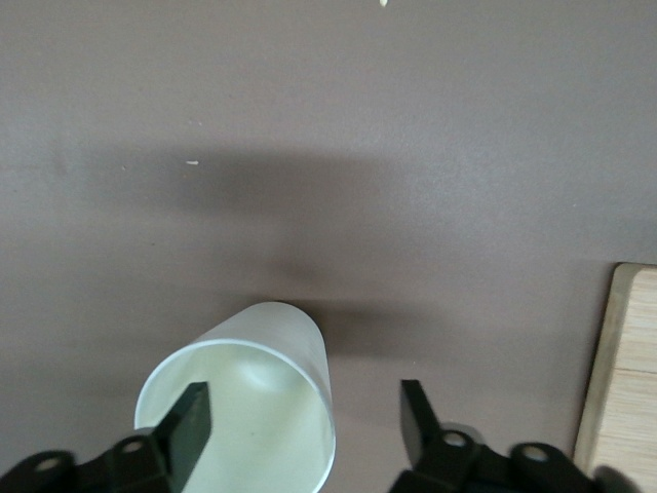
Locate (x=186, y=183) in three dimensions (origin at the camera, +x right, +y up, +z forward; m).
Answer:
(-0.078, 0.035, 0.213)

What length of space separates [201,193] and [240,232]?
30 millimetres

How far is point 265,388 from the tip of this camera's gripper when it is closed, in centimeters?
7.0

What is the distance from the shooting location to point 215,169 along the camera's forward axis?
0.693ft

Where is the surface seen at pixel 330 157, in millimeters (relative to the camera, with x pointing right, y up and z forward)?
(-1, 47, 207)

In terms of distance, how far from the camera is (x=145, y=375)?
0.23 meters

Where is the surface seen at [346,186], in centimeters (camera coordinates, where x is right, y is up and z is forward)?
(0.8, 3.2, 20.8)

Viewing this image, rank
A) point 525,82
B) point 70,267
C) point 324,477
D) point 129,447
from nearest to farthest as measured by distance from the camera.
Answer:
point 129,447
point 324,477
point 525,82
point 70,267

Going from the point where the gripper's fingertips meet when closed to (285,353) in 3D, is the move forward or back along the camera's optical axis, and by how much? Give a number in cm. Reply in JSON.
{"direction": "back", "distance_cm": 2.0}

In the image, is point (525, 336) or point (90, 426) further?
point (90, 426)

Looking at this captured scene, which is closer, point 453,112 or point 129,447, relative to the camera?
point 129,447

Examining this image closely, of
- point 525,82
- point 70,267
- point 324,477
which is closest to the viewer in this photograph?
point 324,477

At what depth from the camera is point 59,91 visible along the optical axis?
0.689 ft

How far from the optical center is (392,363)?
22.1 cm

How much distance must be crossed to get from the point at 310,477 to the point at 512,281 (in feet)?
0.46

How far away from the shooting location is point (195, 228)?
0.22 m

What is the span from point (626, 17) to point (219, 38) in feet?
0.65

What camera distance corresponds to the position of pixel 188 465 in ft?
0.43

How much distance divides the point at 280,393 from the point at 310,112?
155 millimetres

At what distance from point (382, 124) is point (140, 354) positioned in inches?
7.40

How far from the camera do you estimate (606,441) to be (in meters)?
0.21

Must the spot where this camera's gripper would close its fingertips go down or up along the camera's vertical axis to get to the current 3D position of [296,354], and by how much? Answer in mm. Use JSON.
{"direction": "up", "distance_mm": 20}

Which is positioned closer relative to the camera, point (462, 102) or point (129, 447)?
point (129, 447)

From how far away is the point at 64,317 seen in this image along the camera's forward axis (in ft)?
0.75

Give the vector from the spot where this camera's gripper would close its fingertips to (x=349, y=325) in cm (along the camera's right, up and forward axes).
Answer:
(2.1, 1.7, 5.6)

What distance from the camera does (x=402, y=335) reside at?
0.718 feet

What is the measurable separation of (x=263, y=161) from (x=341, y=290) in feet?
0.26
